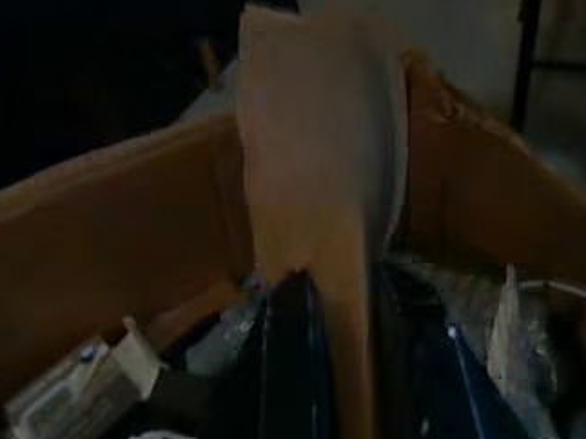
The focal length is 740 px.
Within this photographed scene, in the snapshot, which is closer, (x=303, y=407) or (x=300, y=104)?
(x=303, y=407)

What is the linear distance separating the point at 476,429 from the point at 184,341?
1.152ft

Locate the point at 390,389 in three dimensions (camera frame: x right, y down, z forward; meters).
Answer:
(0.011, 0.019, 0.082)

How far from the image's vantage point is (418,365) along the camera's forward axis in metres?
0.08

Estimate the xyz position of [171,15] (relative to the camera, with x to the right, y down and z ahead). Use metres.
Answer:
(-0.080, -0.135, 0.479)

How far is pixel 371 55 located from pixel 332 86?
0.038ft

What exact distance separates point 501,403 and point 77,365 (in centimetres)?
34.2

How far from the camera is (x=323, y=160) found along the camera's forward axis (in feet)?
0.40

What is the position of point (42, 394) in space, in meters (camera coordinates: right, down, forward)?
(-0.128, 0.090, 0.380)

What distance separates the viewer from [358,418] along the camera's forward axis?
81 mm

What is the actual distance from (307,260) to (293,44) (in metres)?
0.05

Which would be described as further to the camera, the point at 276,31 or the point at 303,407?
the point at 276,31

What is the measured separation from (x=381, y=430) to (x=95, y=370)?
1.067 ft

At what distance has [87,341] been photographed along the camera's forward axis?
0.40 meters

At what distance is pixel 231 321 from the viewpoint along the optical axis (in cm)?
36.9

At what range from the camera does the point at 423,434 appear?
7.3 cm

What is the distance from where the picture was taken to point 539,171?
0.36m

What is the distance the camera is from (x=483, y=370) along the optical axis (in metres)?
0.08

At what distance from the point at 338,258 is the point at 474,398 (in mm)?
32

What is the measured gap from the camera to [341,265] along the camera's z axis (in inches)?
4.01
